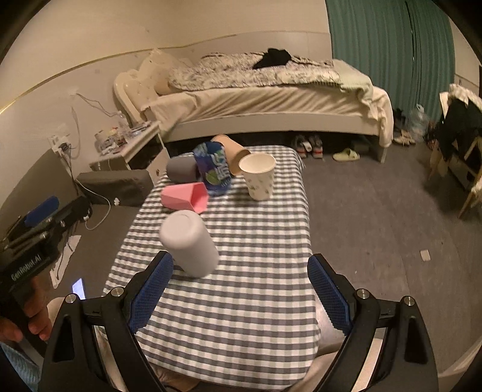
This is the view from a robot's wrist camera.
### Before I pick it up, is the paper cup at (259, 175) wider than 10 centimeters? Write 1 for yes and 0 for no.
0

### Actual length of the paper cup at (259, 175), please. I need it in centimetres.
10.1

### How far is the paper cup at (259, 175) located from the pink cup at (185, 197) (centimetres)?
14.9

